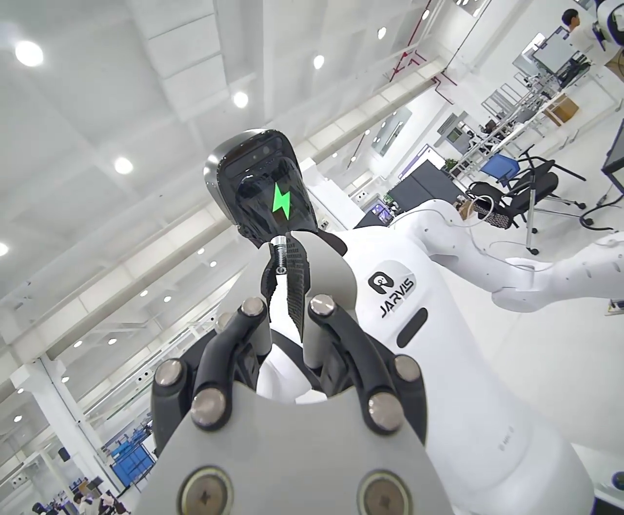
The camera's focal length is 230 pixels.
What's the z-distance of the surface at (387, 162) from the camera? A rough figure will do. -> The depth is 5.73 metres.
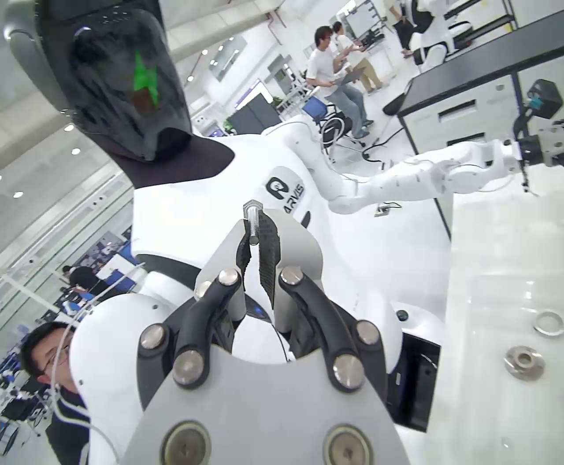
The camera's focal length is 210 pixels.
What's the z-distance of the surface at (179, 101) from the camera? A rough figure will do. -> The depth is 0.28 metres.
